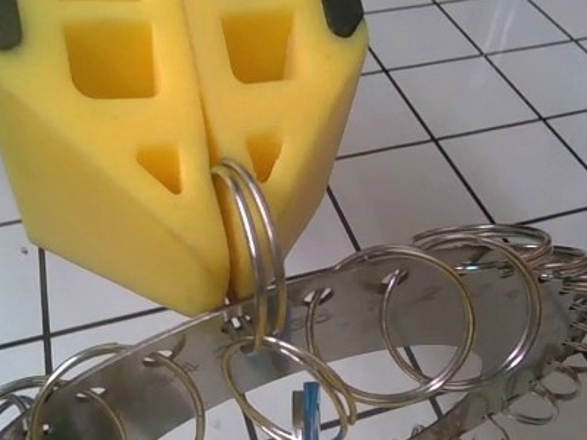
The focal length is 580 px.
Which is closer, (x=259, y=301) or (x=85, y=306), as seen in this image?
(x=259, y=301)

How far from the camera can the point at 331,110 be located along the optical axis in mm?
77

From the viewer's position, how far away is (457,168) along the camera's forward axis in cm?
44.1

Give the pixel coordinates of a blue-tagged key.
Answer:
(306, 431)

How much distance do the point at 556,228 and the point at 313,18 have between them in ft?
1.215

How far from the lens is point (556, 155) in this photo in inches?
17.90

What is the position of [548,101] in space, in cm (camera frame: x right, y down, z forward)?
(21.9, -10.1, 50.3)

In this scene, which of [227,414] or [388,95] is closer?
[227,414]

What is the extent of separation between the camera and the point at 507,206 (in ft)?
1.363

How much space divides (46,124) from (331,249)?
32.2 centimetres

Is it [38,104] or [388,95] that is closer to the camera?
[38,104]

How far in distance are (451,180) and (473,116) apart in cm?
8.4

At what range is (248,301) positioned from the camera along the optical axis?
0.240 ft

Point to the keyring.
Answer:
(473,296)

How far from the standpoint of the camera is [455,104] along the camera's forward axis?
0.496 meters

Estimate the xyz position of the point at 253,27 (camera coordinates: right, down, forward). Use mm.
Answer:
(-5, -25, 79)

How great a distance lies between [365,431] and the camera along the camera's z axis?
297 millimetres

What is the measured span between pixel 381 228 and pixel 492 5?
0.350m

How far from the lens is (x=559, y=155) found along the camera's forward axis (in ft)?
1.492
